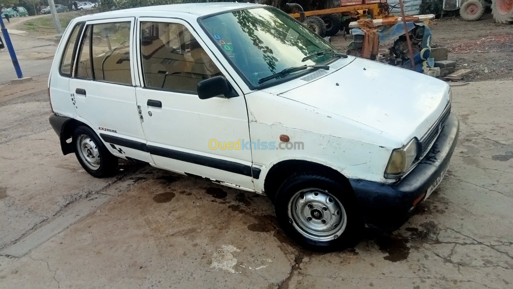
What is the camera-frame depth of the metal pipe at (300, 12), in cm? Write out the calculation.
Edges: (287, 2), (303, 21)
Physical size across the line of sight ≈ 39.0 cm
Apparent size = √((303 - 287)² + (21 - 2)²) = 25 px
Focal length ≈ 360 px
Distance from the camera = focal length · physical size / apparent size = 360 · 39.0 / 25 = 561.6 cm
